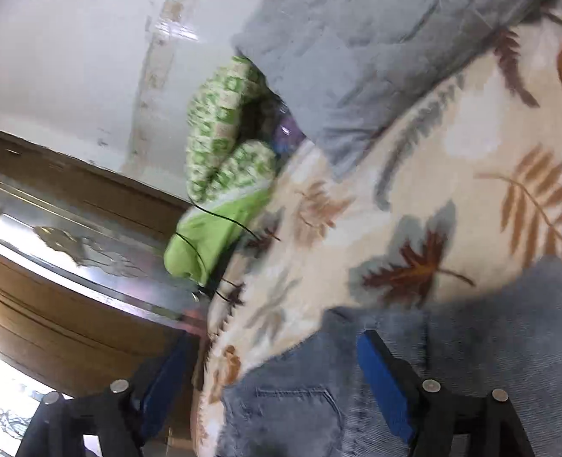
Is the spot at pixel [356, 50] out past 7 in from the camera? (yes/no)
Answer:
Yes
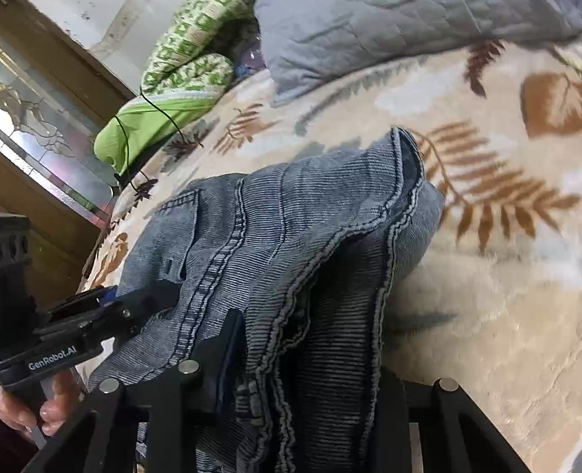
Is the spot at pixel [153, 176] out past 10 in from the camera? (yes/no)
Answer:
Yes
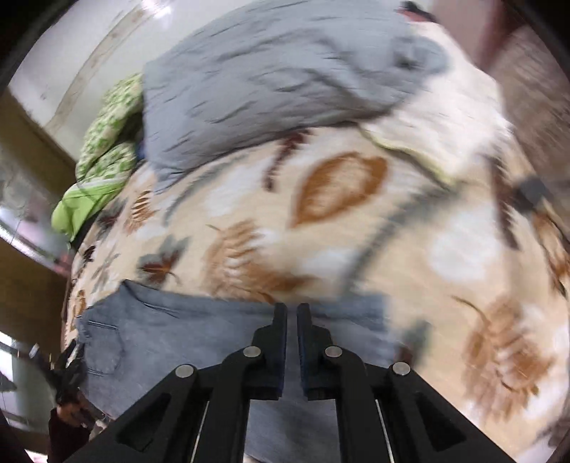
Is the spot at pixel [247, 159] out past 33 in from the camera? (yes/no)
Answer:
No
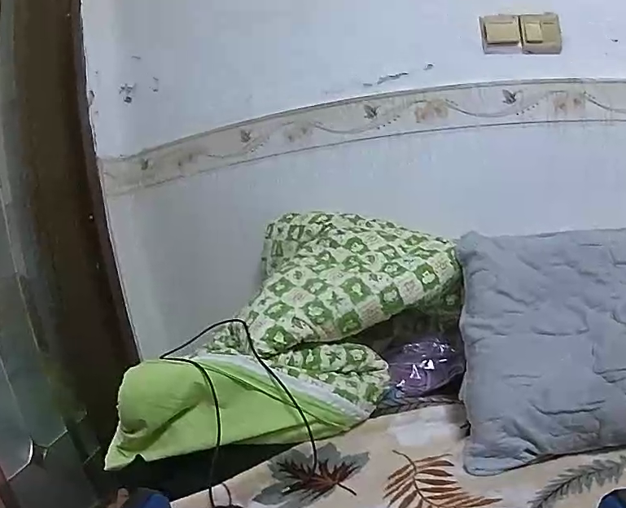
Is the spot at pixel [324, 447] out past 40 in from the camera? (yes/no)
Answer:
No
